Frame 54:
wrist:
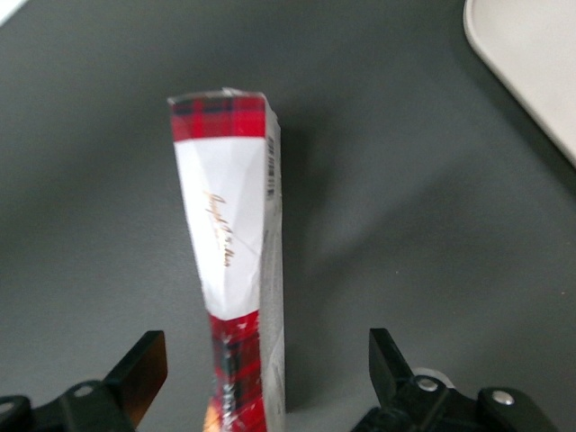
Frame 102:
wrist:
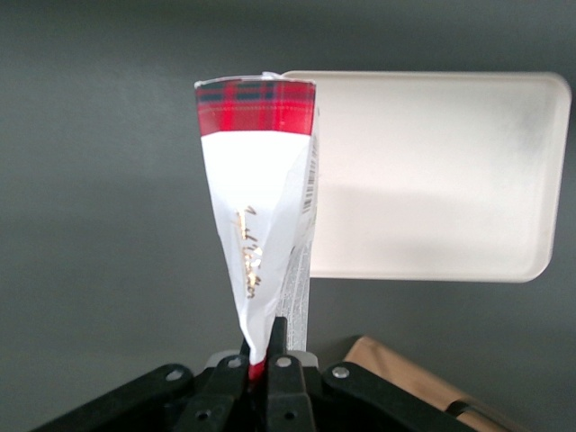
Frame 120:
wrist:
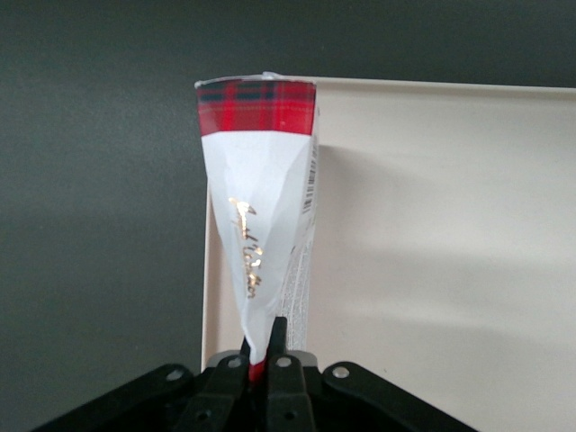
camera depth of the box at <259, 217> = 119 mm.
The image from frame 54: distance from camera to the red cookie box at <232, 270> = 142 mm.
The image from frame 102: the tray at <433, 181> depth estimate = 459 mm.
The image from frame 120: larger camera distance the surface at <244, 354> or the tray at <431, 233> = The tray at <431, 233>.
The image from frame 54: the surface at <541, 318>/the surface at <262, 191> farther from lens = The surface at <541, 318>.
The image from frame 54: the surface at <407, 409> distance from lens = 92 mm.
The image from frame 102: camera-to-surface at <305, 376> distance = 115 mm.
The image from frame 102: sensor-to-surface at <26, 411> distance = 523 mm.
